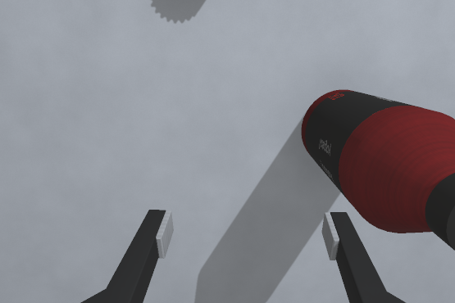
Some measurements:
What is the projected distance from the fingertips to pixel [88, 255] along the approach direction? 10.5 centimetres.
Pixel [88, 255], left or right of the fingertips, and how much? 14.1 centimetres left.
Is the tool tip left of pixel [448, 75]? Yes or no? Yes.
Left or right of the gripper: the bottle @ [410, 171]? Right.
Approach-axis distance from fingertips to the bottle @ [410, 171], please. 0.9 centimetres.
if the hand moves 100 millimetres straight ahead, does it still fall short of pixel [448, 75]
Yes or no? Yes.
